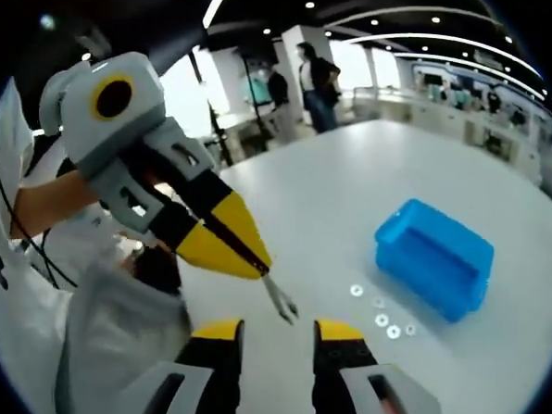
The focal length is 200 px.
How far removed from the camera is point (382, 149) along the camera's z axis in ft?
1.93

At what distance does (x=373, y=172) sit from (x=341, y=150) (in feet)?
0.64

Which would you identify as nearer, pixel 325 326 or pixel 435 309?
pixel 325 326

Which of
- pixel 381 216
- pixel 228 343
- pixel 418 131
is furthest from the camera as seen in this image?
pixel 418 131

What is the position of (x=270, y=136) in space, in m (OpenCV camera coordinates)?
(-0.063, -0.864, 2.308)

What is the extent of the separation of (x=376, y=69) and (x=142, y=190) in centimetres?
546.4

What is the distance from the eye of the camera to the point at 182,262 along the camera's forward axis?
0.34m

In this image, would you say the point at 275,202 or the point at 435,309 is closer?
the point at 435,309

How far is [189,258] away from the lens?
0.307ft

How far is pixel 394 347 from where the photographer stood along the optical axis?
14.9cm

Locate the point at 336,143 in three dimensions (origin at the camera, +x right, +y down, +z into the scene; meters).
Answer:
(0.231, -0.249, 0.708)

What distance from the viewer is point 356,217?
1.127ft

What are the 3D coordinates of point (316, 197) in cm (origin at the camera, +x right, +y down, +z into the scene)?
(8.7, -2.1, 42.2)

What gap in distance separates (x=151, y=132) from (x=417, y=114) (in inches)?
104.59

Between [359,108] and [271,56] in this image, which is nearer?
[271,56]

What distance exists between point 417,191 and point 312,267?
1.024 ft

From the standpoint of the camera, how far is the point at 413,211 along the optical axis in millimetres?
267

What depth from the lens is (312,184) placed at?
472 millimetres

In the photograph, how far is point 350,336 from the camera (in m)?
0.08

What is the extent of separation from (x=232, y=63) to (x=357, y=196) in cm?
375.1

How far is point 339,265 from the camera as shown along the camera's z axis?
267 mm

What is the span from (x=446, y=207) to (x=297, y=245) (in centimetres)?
33.2

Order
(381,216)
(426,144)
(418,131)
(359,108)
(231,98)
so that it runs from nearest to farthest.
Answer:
1. (381,216)
2. (426,144)
3. (418,131)
4. (359,108)
5. (231,98)
